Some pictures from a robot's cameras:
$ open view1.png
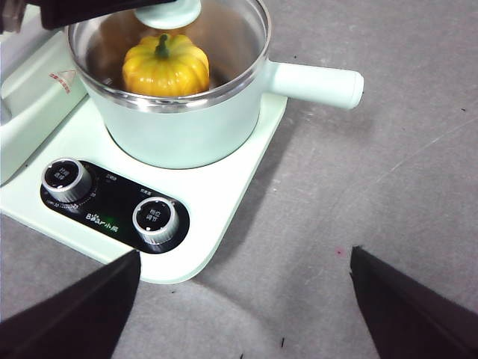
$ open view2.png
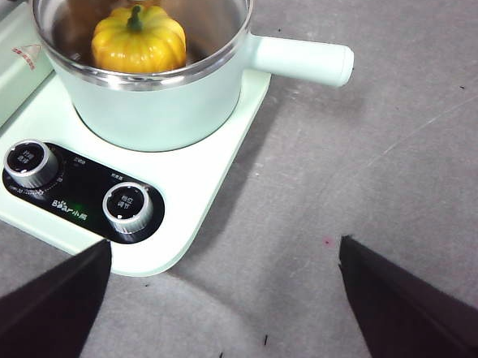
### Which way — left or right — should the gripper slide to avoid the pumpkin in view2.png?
Right.

